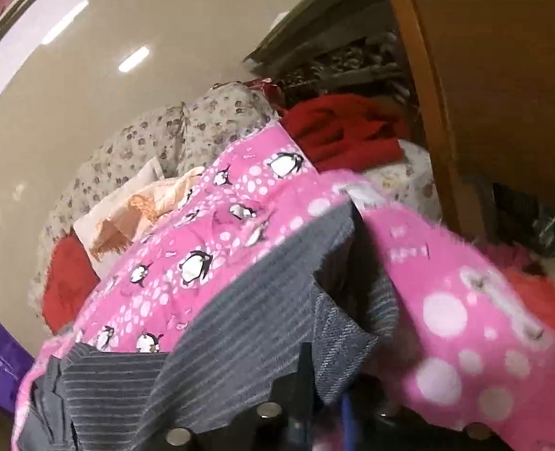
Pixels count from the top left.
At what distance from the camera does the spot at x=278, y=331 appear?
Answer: 15.7 cm
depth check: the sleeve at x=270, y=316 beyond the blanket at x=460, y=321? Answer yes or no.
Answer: Yes
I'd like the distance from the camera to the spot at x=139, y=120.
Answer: 93.1 cm
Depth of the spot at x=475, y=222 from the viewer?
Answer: 31.2 cm
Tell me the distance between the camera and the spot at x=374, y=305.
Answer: 12.4 cm
